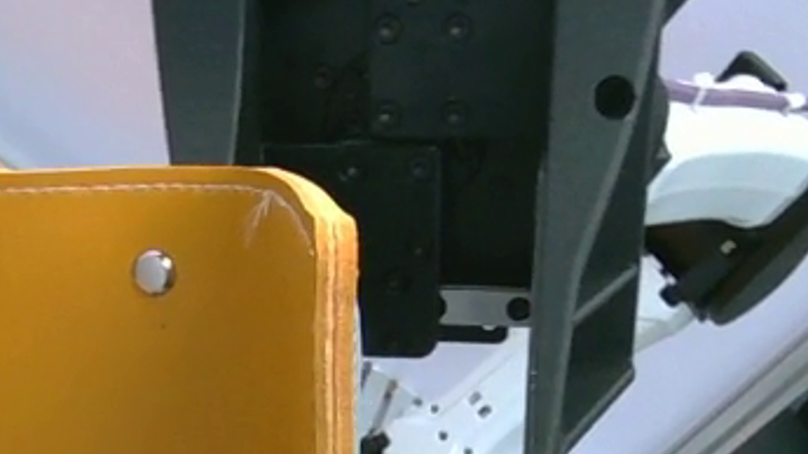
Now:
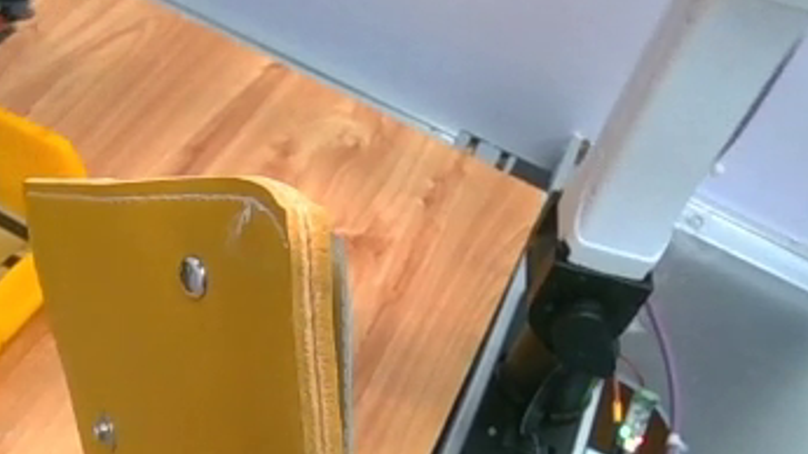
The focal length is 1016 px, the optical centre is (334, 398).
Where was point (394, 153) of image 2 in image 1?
hidden
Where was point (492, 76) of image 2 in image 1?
hidden
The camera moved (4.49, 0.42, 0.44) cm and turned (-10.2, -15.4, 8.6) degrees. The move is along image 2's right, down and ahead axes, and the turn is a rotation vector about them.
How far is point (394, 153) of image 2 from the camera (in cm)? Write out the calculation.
Match in image 1: hidden, so can't triangulate
Depth by eye ~ 83.0 cm
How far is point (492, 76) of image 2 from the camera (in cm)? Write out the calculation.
Match in image 1: hidden, so can't triangulate
Depth by eye ~ 89.6 cm
